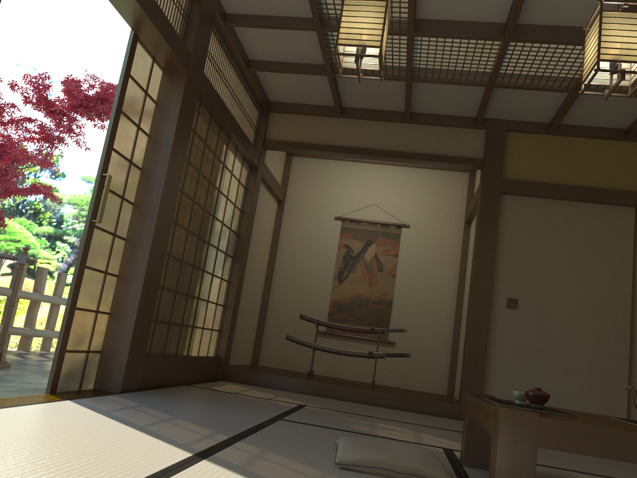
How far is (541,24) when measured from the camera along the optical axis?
13.4 ft

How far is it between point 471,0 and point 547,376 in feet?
11.1

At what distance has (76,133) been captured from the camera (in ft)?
25.0

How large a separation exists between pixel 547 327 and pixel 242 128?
3.52m

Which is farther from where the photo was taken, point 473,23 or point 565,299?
point 565,299

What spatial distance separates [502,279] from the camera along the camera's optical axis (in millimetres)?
5368

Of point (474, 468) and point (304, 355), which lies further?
point (304, 355)

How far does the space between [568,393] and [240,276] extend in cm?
333

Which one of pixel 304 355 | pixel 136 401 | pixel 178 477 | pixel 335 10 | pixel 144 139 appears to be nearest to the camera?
pixel 178 477

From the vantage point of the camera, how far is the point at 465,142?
18.7 ft

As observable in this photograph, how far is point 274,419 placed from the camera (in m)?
3.30

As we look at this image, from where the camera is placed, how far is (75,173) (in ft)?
33.5

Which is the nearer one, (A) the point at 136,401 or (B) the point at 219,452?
(B) the point at 219,452

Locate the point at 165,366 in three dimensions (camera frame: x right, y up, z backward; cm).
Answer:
(-117, -98, -423)

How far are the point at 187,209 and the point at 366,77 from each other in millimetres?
2160

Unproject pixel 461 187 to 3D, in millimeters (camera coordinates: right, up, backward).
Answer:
(1816, 650, -6989)

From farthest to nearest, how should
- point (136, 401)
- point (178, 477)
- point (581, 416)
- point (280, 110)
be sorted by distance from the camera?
point (280, 110), point (136, 401), point (581, 416), point (178, 477)

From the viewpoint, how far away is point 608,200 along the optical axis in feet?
17.4

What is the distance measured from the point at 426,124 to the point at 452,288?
6.93ft

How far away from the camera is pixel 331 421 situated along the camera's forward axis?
3631 millimetres

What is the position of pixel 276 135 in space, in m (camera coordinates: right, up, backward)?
(-0.46, 1.12, -6.01)

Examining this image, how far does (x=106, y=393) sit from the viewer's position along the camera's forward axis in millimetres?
3421

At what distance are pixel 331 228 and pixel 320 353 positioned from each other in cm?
158
